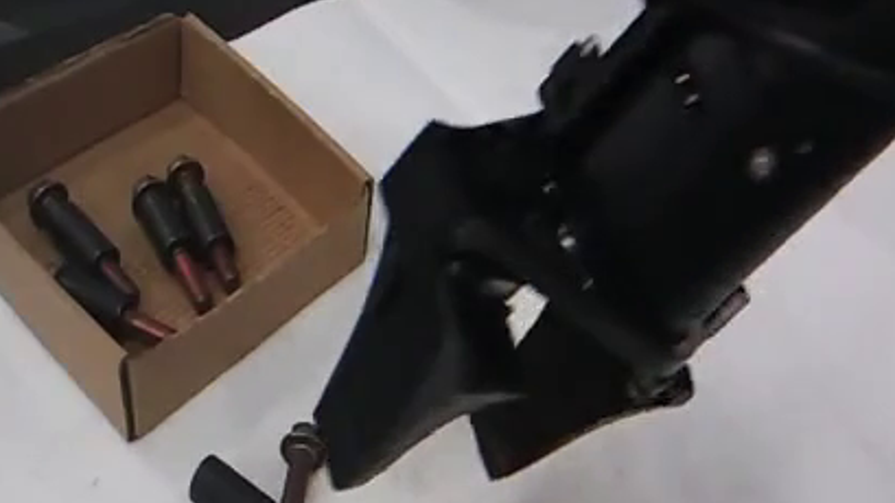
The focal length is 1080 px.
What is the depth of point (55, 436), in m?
0.408
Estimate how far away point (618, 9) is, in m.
0.631
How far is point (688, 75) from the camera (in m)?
0.220
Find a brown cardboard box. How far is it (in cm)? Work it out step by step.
Location: (163, 90)
Endpoints: (44, 74), (270, 334)
Apparent size = sqrt((270 - 44)**2 + (334 - 74)**2) = 344 px
Actual size ~ 14.8 cm
Distance from the camera = focal length * actual size / apparent size = 1080 * 14.8 / 344 = 46.5 cm
